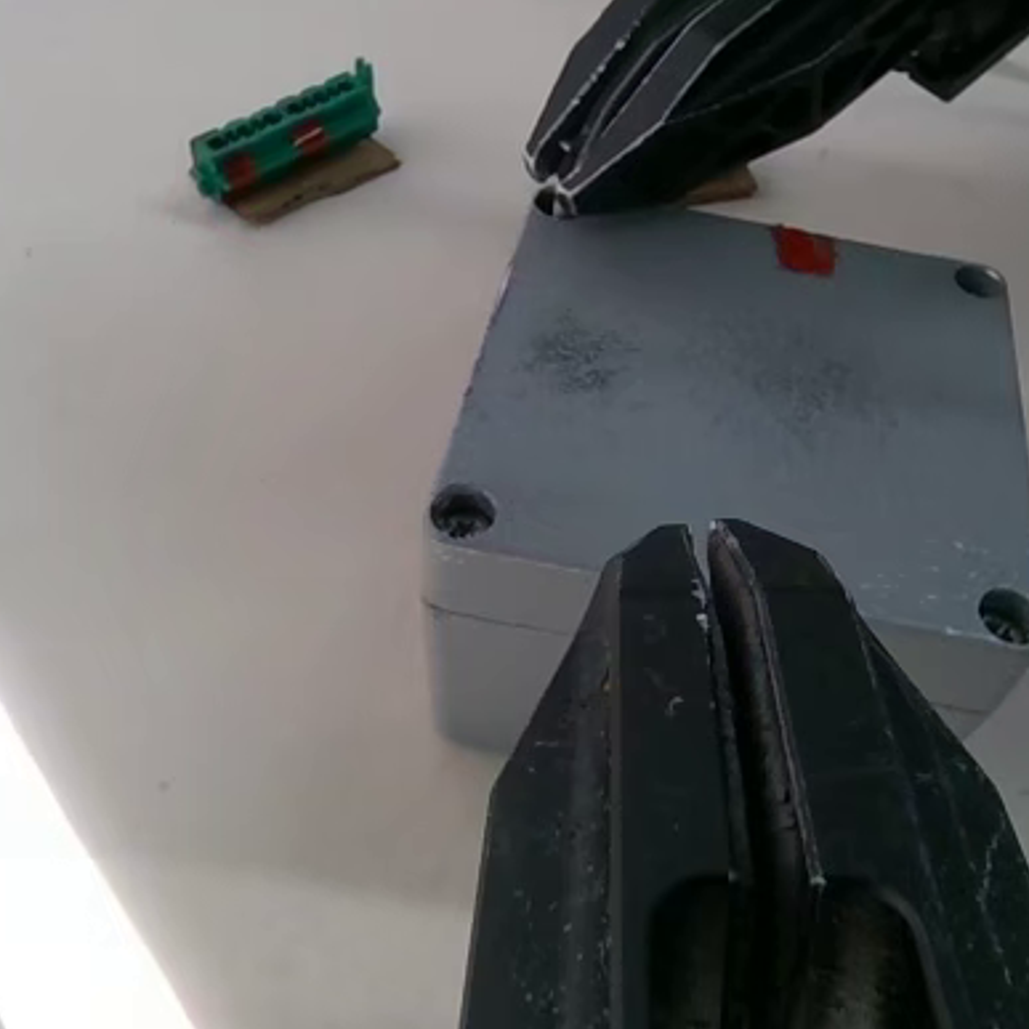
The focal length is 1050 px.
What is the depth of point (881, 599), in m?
0.121
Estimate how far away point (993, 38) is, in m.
0.169
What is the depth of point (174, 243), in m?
0.227
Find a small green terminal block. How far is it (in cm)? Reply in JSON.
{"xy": [291, 126], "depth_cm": 23.2}
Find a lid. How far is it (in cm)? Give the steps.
Location: (775, 408)
Endpoints: (460, 413), (1021, 438)
Size in pixels = √((1021 − 460)² + (438 − 413)²) = 562 px
Physical size ≈ 7.5 cm
Depth = focal length × physical size / size in pixels = 1050 × 7.5 / 562 = 14.0 cm
